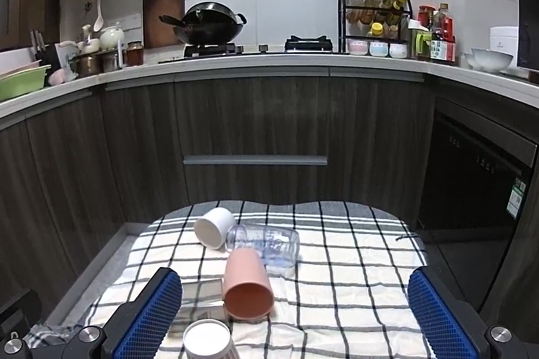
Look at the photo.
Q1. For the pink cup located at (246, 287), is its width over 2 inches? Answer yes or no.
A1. Yes

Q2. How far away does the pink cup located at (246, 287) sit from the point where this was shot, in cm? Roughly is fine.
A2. The depth is 40 centimetres.

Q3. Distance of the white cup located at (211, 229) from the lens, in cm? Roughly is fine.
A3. Depth: 57 centimetres.

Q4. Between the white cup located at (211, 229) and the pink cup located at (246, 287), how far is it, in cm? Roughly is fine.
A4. Estimated: 20 centimetres.

